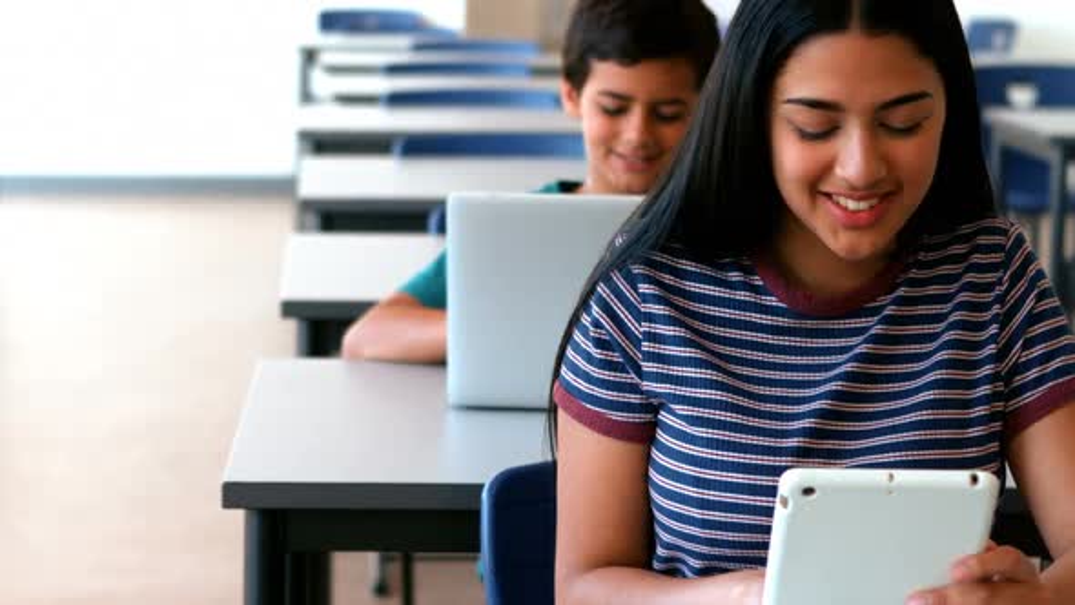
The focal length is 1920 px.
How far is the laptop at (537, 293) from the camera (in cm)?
208.2
